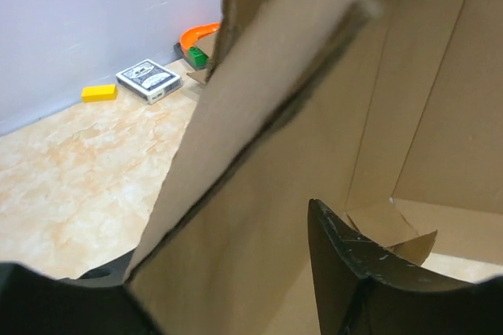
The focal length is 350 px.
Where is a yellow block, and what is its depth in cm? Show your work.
Location: (97, 93)
Opposite edges: (81, 95), (116, 91)
Span in pixels = √((116 − 81)² + (95 − 91)²) = 35 px
Actual span ≈ 5.4 cm
Distance from the camera = focal length × actual span / span in pixels = 350 × 5.4 / 35 = 54.0 cm
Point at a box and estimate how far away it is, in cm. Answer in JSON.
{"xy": [413, 121], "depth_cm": 30.1}
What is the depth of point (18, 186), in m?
0.425
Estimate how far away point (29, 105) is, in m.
0.527
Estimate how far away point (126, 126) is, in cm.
50.1
